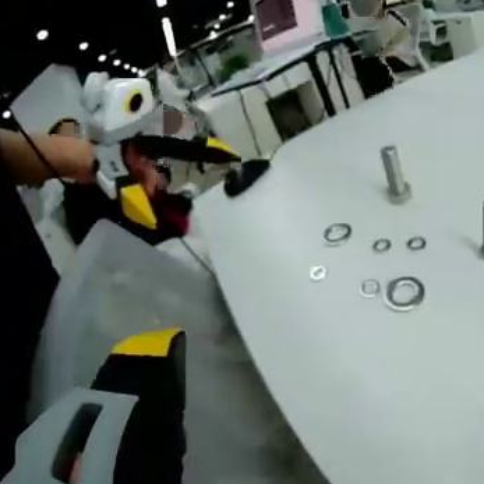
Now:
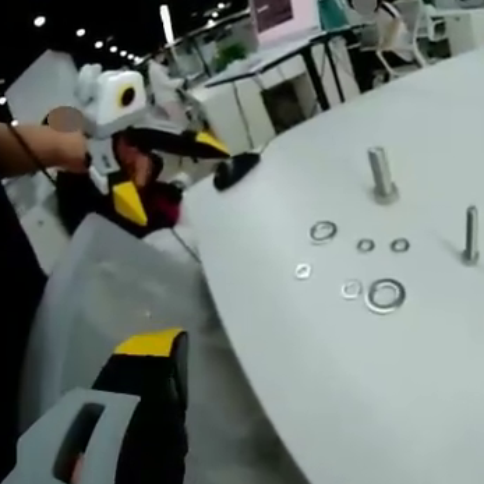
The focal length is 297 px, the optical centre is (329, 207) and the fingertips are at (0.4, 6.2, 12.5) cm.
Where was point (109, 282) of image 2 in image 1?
[121, 292]
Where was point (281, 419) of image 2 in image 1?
[300, 424]
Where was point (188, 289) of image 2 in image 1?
[202, 297]
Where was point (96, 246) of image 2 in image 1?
[106, 254]
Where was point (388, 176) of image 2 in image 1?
[400, 176]
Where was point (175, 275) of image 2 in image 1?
[187, 283]
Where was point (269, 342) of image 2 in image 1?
[287, 346]
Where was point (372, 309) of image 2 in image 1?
[391, 307]
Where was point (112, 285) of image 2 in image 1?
[124, 295]
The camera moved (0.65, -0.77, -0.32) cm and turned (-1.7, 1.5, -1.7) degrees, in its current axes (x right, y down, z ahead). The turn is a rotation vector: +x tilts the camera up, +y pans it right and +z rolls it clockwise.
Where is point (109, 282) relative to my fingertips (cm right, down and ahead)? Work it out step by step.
In image 1: (121, 292)
Lens distortion: too large to triangulate
Depth by eye ~ 22.5 cm
Right of the camera ~ -21.6 cm
Down from the camera ~ 7.3 cm
From the fingertips = (right, down, depth) - fingertips = (-21.6, 7.3, 22.5) - (0.4, 6.2, 12.5) = (-22.0, 1.1, 10.0) cm
Between the fingers? no
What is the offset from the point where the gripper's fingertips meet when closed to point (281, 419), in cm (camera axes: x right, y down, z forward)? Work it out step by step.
In image 1: (300, 424)
Lens distortion: too large to triangulate
Depth by eye ~ 17.7 cm
Right of the camera ~ -3.6 cm
Down from the camera ~ 15.7 cm
From the fingertips = (right, down, depth) - fingertips = (-3.6, 15.7, 17.7) - (0.4, 6.2, 12.5) = (-4.0, 9.5, 5.2) cm
Between the fingers? no
